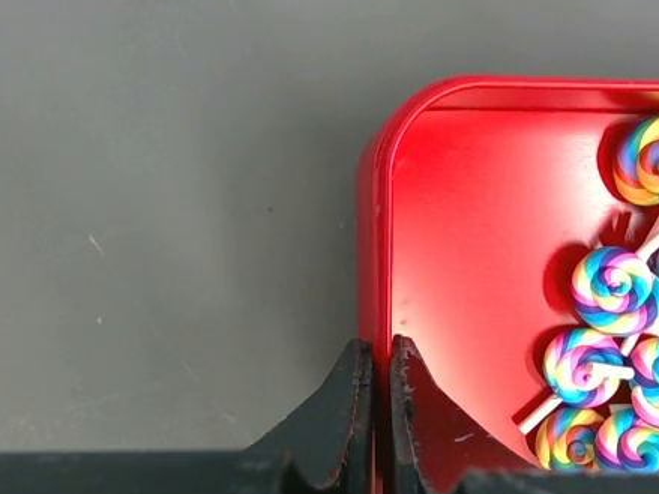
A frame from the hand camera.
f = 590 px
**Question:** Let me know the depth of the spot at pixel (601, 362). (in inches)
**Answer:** 6.9in

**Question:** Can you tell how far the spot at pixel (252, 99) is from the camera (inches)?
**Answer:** 7.3in

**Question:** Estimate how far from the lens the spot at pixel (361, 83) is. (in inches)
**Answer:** 7.4in

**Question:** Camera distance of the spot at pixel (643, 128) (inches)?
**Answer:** 6.7in

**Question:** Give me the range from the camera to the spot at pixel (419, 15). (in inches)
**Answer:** 7.5in

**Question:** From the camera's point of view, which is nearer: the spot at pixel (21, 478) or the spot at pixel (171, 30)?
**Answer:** the spot at pixel (21, 478)

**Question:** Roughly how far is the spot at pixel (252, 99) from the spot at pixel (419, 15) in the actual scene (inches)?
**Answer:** 2.4in

